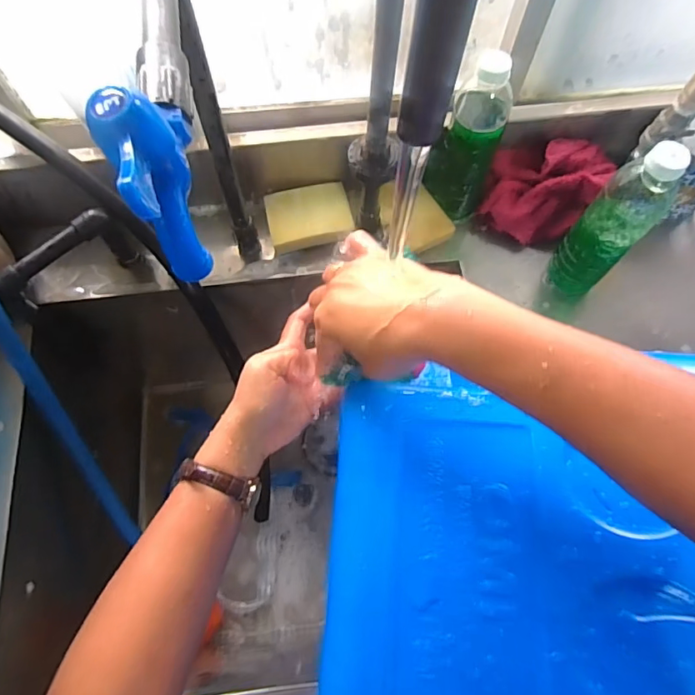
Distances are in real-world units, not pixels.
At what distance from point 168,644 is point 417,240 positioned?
1.558ft

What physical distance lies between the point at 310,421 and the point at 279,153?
1.202 feet

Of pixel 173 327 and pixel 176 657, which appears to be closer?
pixel 176 657

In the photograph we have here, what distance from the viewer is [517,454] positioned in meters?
0.366

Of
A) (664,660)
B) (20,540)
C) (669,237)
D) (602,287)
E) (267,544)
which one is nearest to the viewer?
(664,660)

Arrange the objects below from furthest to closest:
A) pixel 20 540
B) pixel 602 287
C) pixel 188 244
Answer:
pixel 602 287, pixel 20 540, pixel 188 244

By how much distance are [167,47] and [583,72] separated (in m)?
0.589

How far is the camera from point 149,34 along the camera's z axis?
0.265m

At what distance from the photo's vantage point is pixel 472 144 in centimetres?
52.8

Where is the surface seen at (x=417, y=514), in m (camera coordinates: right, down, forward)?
(0.049, 0.116, 0.355)

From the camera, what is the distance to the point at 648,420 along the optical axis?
0.255 metres

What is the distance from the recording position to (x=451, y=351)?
11.39 inches

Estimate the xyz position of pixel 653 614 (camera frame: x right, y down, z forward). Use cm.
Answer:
(19.5, 17.0, 32.9)

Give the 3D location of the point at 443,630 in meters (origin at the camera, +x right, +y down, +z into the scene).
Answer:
(0.061, 0.181, 0.328)

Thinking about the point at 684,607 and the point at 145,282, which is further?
the point at 145,282

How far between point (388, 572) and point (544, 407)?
15.7 centimetres

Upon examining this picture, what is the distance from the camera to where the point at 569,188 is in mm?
595

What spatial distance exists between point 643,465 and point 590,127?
1.617 feet

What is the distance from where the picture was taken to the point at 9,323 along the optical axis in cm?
52.8

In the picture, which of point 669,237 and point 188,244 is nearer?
point 188,244

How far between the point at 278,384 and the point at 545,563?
0.226 metres

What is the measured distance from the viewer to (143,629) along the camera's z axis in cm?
32.2

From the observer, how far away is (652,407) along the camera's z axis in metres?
0.255
